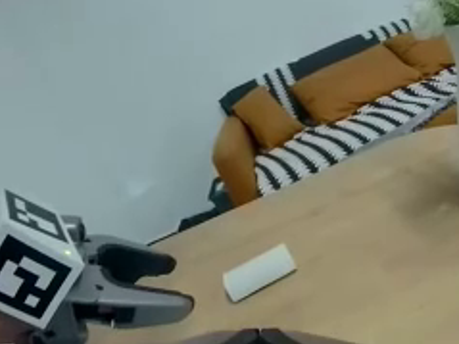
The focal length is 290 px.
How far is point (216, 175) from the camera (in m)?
1.67
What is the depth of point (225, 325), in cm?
37.4
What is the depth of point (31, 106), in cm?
138.2
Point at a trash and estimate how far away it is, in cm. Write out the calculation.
Location: (256, 273)
Edge pixels: (226, 290), (292, 255)
Apparent size = sqrt((292 - 226)**2 + (290 - 255)**2) = 75 px
Real size ~ 10.5 cm
Distance from the camera = focal length * real size / apparent size = 290 * 10.5 / 75 = 40.6 cm
